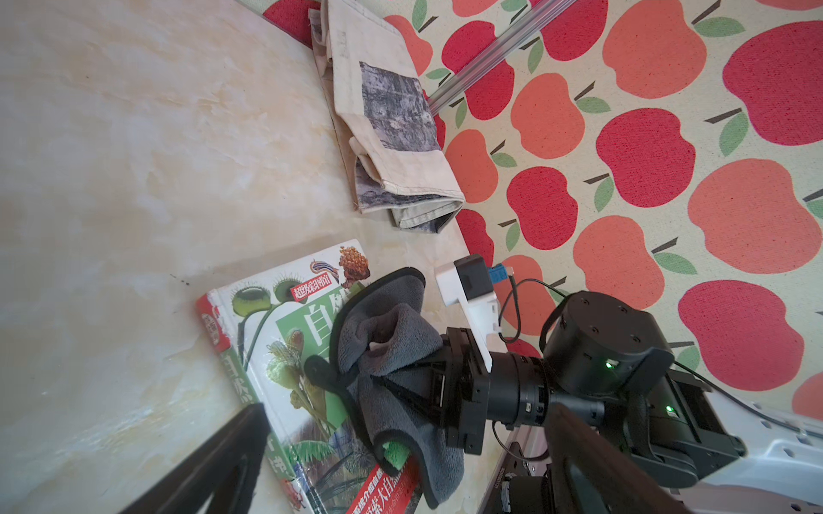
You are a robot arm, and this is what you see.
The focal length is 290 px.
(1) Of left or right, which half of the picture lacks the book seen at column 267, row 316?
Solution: Right.
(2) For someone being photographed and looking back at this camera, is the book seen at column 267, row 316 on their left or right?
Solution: Right.
